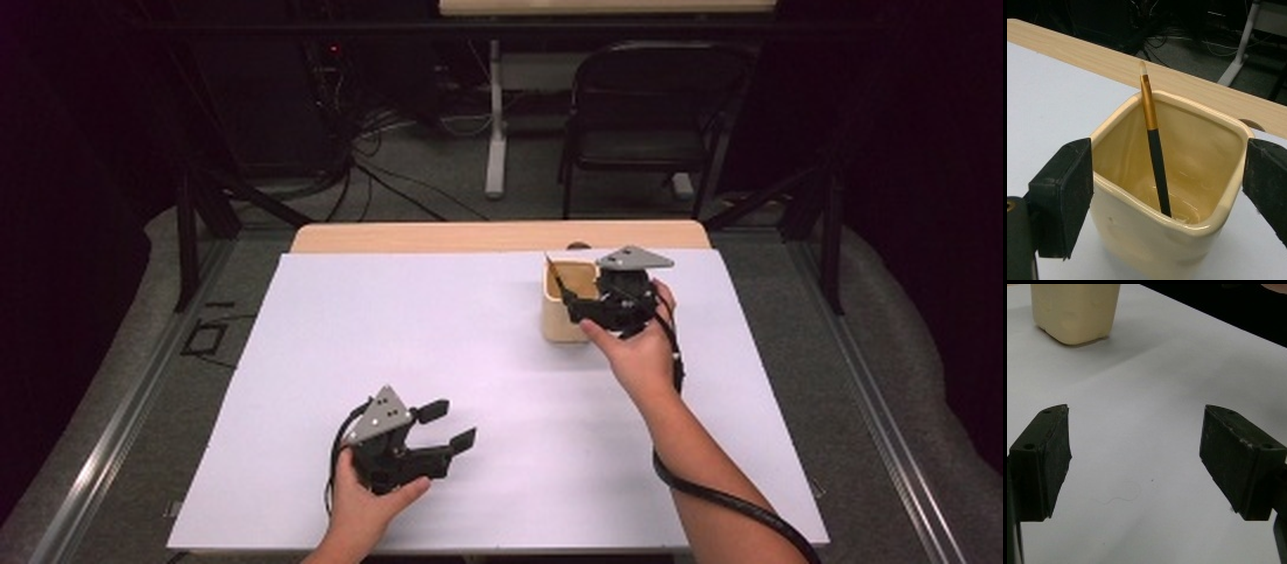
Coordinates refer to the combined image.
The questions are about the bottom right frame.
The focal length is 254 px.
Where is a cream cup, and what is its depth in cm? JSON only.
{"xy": [1076, 311], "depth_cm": 27.1}
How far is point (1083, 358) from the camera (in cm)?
29.0
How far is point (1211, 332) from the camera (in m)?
0.418
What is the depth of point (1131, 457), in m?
0.200
